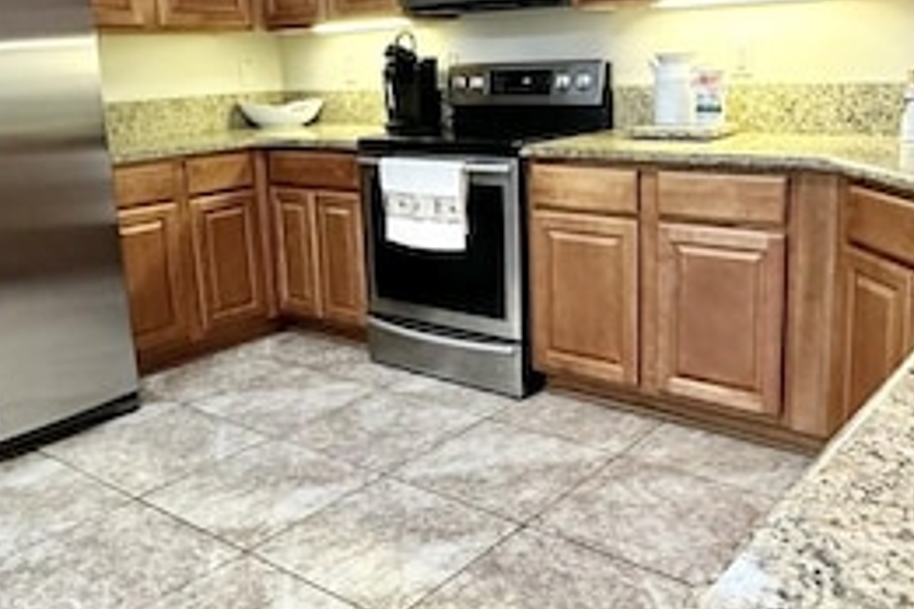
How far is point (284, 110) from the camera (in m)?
4.141
